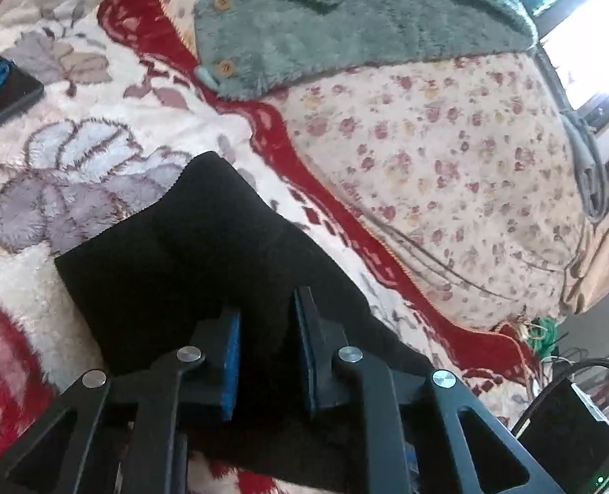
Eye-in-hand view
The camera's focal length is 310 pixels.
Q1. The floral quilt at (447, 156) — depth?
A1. 52.3 centimeters

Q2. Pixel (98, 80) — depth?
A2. 19.9 centimeters

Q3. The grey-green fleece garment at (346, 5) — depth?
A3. 39.0 centimeters

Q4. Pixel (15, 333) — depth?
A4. 8.8 centimeters

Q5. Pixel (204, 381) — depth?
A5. 7.0 centimeters

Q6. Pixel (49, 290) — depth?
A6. 10.7 centimeters

